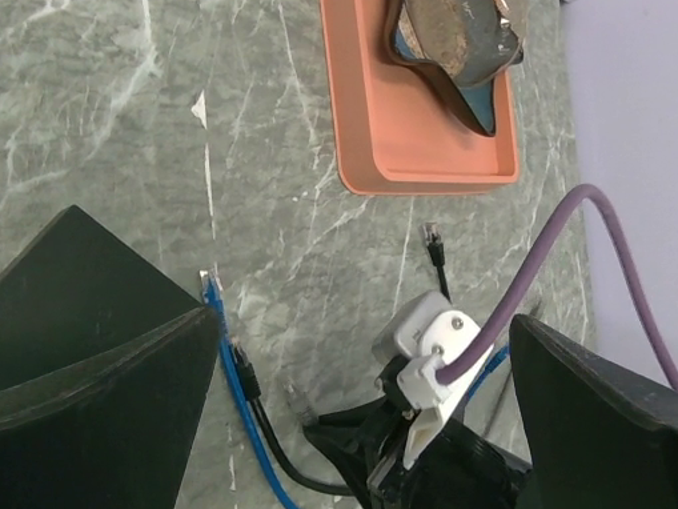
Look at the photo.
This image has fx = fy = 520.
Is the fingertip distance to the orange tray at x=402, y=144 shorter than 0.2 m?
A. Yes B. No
B

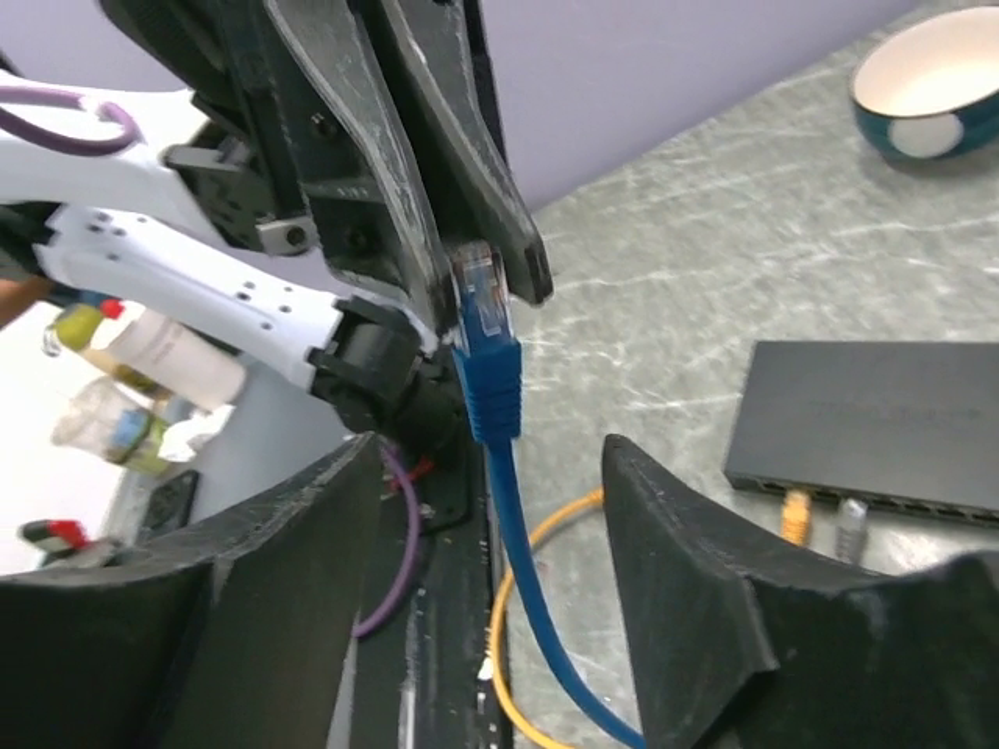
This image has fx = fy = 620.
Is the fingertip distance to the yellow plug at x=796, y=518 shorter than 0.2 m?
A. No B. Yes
A

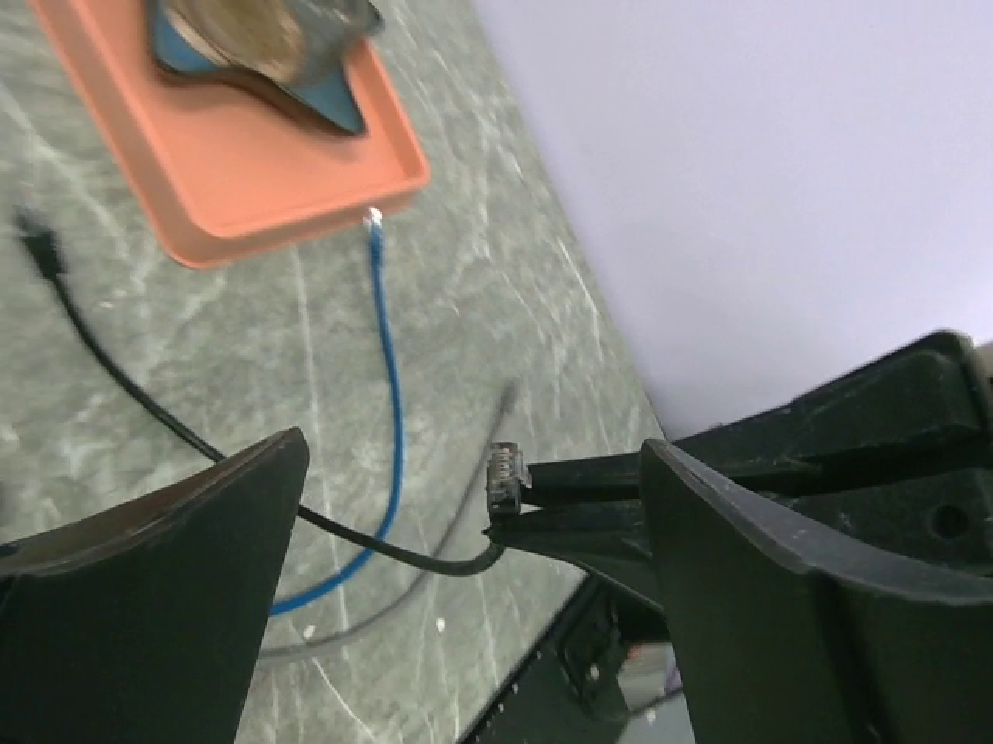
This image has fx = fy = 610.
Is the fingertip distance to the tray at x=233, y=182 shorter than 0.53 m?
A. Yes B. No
A

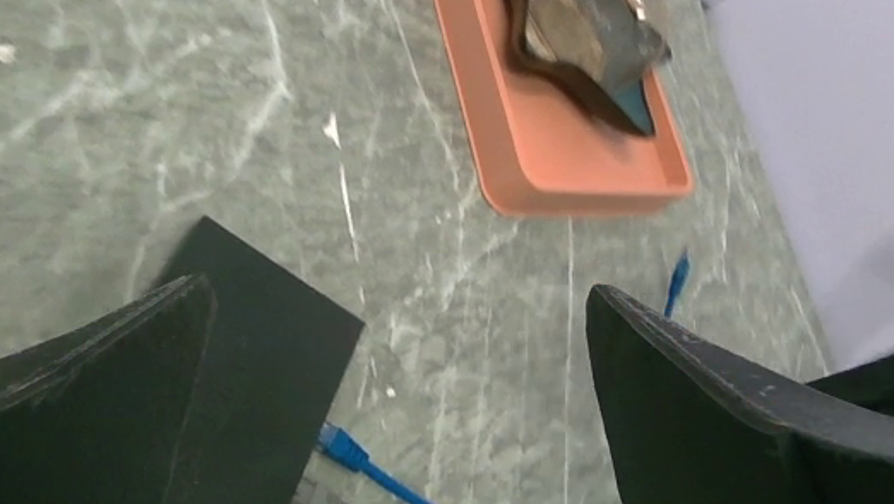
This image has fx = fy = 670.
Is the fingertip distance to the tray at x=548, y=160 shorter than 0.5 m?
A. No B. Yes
B

